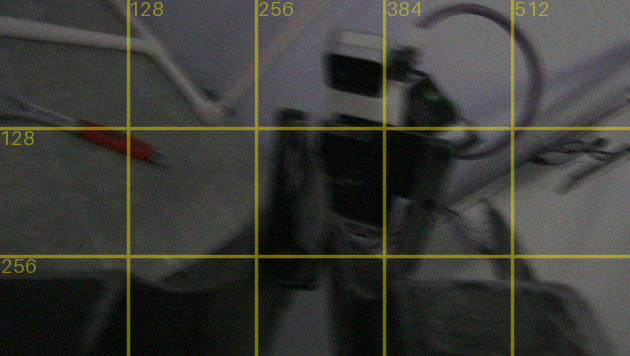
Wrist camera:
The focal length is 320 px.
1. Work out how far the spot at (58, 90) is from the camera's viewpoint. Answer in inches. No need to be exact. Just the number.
18
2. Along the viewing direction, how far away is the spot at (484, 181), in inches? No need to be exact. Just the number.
31
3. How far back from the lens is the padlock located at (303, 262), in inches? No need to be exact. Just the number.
5
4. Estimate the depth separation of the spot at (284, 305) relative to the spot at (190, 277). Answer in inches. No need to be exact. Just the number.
19
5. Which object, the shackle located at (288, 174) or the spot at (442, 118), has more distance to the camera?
spot at (442, 118)
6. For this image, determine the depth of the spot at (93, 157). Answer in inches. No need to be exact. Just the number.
17
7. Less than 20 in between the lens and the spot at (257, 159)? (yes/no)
No.
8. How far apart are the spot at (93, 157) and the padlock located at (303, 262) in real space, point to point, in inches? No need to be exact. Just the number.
17
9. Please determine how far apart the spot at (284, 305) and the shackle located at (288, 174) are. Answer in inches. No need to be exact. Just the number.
20
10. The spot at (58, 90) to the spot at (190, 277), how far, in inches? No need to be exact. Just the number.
21
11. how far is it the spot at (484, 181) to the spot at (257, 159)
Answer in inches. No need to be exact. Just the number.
22
